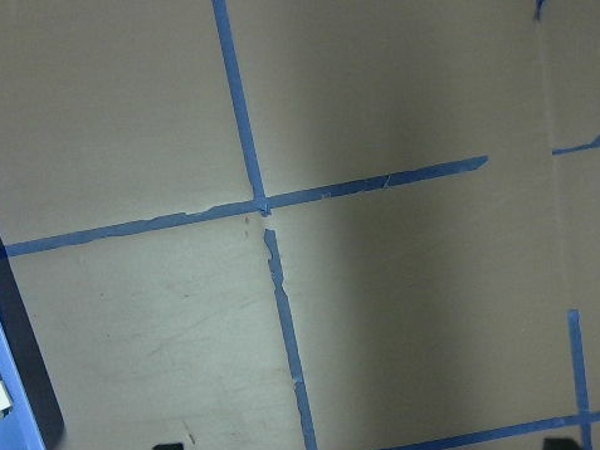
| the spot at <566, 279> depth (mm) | 478 |
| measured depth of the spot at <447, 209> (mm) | 471 |
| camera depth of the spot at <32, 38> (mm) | 457 |
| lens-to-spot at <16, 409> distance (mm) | 473 |
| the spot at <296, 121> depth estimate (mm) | 462 |
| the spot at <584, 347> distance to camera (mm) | 487 |
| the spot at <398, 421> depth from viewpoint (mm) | 502 |
